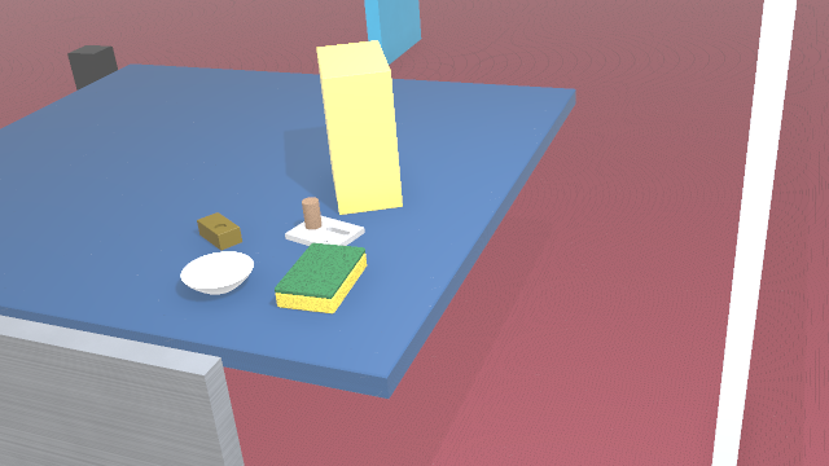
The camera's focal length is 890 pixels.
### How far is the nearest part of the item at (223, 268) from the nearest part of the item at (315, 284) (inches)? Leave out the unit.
1.9

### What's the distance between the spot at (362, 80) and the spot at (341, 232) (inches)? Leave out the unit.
7.8

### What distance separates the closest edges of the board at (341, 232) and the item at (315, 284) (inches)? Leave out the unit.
0.8

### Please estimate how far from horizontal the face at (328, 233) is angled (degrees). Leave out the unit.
5

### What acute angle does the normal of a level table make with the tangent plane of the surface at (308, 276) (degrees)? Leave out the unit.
90

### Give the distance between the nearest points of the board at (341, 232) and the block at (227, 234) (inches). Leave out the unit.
2.2

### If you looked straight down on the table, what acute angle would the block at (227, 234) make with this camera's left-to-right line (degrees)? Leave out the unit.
52

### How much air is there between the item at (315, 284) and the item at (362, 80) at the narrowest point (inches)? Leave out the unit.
4.8

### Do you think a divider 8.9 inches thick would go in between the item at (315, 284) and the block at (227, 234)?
No

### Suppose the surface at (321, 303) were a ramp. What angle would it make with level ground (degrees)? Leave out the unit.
89

